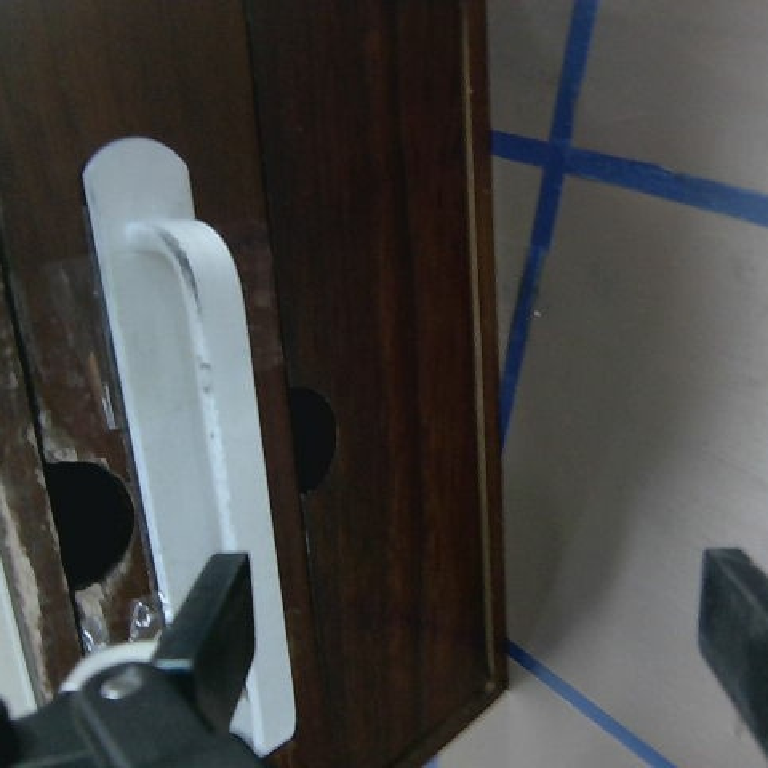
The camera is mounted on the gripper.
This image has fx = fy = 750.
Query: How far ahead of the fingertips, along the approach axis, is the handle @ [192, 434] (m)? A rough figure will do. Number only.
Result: 0.06
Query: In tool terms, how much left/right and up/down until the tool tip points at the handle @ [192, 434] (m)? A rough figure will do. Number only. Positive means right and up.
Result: -0.08, +0.01
